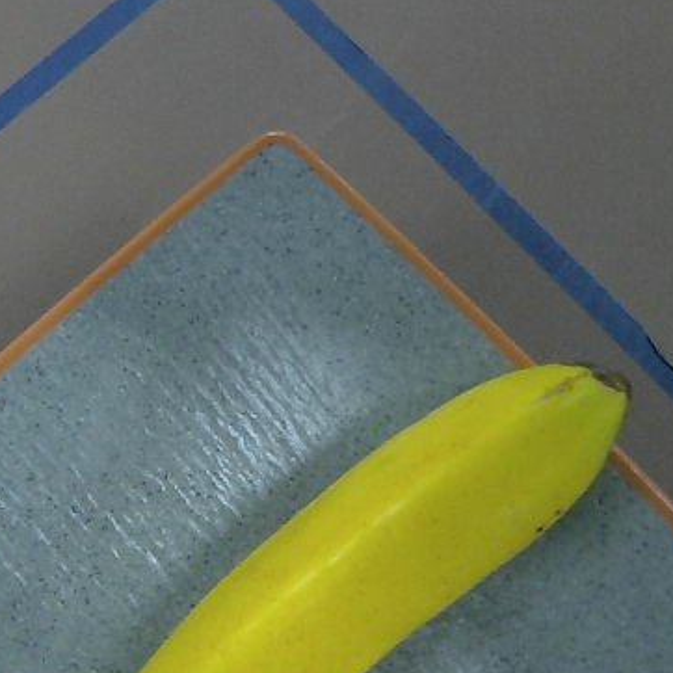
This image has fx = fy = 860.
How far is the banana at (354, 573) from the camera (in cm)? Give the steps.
Actual span ~ 3.9 cm
Edge pixels: (300, 511), (407, 634)
Span in pixels = sqrt((407 - 300)**2 + (634 - 511)**2) = 163 px
Distance from the camera = focal length * actual span / span in pixels = 860 * 3.9 / 163 = 20.6 cm
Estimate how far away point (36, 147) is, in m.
0.30
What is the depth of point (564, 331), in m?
0.29
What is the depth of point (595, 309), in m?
0.29
